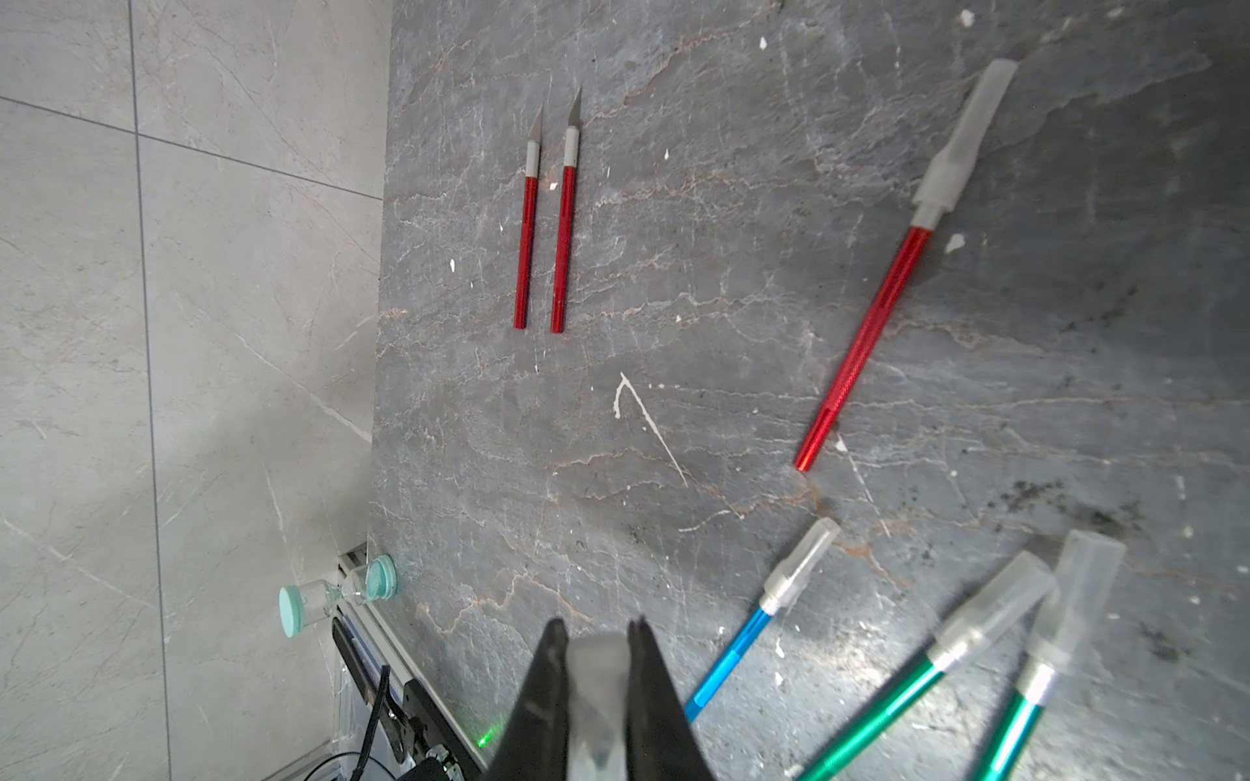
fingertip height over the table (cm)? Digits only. 12.8
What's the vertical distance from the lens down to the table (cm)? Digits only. 19.7
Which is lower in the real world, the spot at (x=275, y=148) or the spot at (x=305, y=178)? spot at (x=305, y=178)
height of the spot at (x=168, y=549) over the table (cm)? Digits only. 16.2
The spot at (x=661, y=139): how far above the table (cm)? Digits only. 0.0
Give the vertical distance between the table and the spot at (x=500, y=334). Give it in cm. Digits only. 0.0
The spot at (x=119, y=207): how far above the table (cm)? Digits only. 18.2
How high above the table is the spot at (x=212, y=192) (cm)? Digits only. 12.0
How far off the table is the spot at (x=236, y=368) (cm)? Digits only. 10.4
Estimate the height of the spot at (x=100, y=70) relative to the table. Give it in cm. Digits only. 18.8
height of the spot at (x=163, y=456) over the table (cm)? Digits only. 16.2
